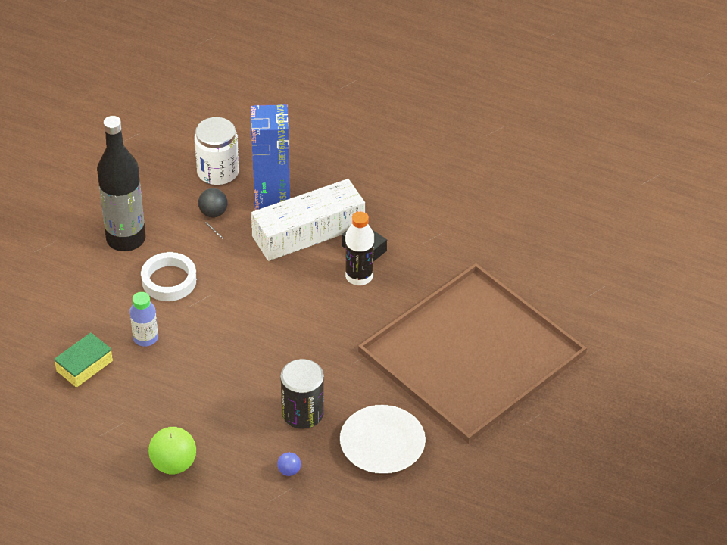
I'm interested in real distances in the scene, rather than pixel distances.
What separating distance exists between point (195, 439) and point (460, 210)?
742 mm

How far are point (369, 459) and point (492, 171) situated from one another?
755 mm

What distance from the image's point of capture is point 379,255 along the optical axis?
3562mm

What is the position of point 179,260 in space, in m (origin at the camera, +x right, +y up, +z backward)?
(-0.345, 0.023, -3.524)

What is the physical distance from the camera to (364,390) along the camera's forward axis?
3347mm

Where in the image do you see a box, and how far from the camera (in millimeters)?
[306, 219], 3536 millimeters

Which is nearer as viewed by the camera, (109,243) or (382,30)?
(109,243)

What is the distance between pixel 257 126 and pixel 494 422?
2.337 ft

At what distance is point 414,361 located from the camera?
3.389 metres

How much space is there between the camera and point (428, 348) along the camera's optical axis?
341.0 centimetres

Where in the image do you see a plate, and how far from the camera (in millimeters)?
[382, 439], 3269 millimeters

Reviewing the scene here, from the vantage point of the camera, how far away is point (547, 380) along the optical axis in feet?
11.005

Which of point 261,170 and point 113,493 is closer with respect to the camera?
point 113,493

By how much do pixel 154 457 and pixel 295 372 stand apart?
0.281 meters

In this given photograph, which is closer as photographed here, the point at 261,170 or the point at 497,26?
the point at 261,170

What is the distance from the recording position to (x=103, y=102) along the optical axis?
3.848 m

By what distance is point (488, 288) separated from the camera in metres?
3.511

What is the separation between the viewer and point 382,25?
13.198 feet

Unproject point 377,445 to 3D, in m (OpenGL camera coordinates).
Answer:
(0.024, -0.301, -3.260)
